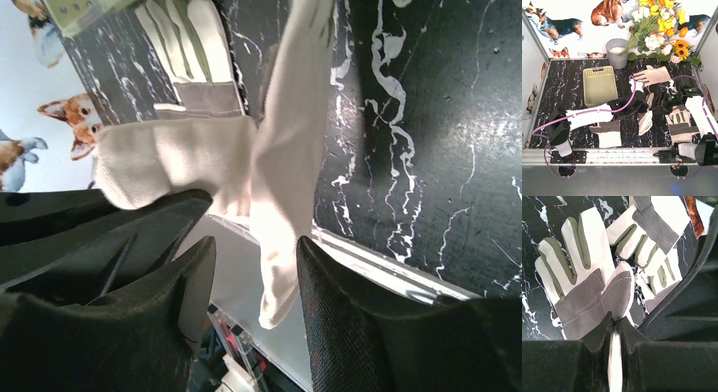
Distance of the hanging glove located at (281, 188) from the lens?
0.150 m
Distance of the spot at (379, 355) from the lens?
0.054 m
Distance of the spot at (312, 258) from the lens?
0.110 m
